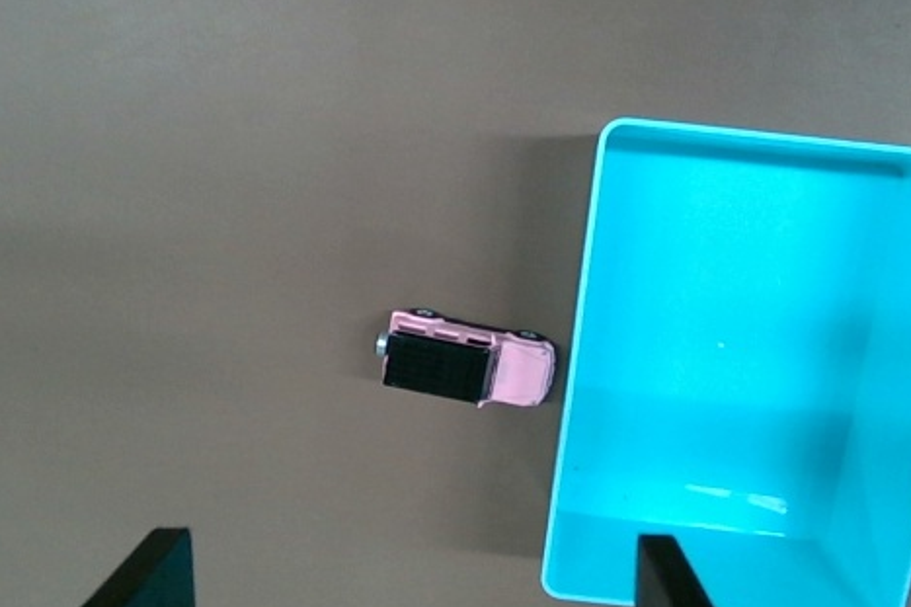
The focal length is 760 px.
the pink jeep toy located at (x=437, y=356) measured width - 5.1 centimetres
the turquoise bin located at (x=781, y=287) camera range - 53.1 centimetres
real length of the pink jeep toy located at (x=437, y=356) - 12.2 centimetres
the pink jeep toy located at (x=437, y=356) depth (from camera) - 50.8 centimetres
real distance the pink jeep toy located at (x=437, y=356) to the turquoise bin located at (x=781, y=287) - 24.6 centimetres
